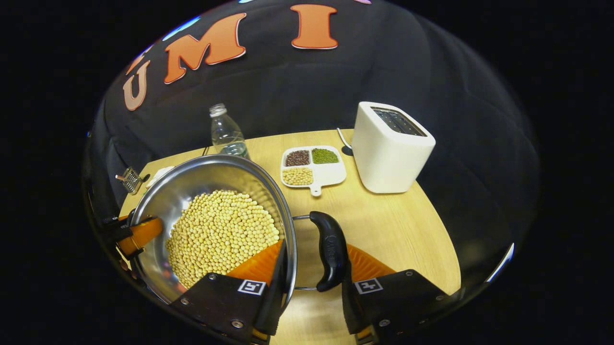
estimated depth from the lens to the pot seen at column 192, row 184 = 20.5 cm.
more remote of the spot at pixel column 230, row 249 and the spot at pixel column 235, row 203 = The spot at pixel column 235, row 203.
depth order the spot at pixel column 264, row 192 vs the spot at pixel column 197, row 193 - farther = The spot at pixel column 197, row 193.
